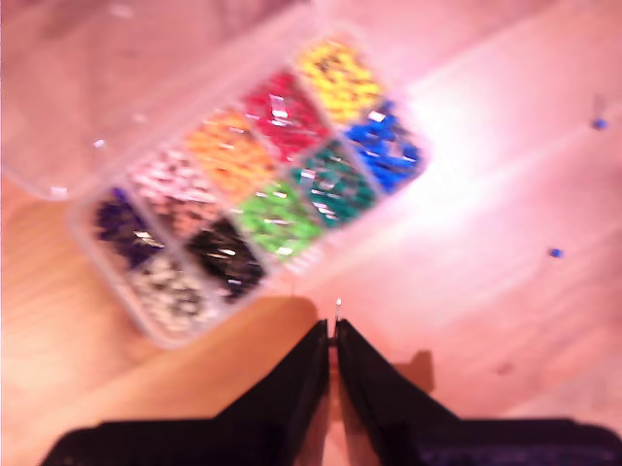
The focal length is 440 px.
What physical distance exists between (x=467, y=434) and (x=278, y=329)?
132 mm

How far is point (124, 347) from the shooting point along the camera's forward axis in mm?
181

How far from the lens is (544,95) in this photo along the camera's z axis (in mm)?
175

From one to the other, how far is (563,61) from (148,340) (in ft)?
0.66

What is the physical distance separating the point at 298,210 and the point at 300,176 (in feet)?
0.04

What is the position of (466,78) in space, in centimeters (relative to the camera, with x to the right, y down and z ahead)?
(5.8, -6.3, 17.3)

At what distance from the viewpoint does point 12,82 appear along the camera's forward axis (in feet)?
0.55

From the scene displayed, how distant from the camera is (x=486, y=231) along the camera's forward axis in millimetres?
180

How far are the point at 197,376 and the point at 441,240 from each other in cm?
11.5

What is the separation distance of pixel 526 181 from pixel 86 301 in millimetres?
184

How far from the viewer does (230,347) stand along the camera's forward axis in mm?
182

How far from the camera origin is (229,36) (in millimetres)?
168

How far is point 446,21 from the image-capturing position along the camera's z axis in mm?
171

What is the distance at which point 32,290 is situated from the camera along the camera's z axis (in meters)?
0.18

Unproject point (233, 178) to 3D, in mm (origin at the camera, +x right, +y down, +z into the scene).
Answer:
(-32, -23, 166)

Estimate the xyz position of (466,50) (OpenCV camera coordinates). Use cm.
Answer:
(5.8, -7.3, 17.2)

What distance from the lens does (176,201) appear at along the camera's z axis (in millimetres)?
168

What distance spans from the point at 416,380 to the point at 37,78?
19.2 centimetres
